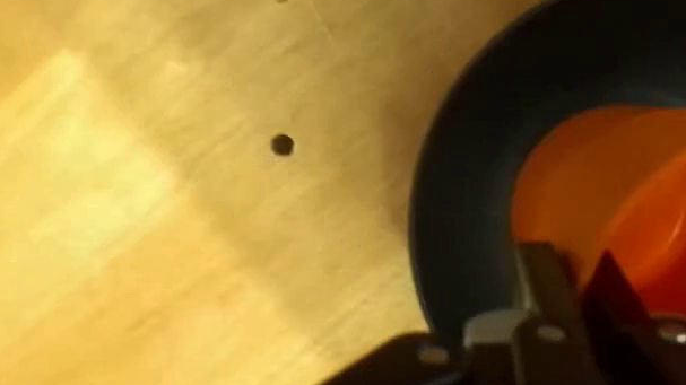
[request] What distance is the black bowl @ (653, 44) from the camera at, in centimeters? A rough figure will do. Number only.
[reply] 30
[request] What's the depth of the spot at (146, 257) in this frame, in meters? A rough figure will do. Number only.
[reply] 0.37
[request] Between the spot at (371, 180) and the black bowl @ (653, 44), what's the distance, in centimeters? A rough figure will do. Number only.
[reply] 12
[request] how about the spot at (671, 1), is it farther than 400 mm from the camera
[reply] no
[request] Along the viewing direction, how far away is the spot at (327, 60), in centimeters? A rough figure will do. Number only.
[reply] 34
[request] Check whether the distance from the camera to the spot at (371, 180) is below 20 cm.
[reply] no
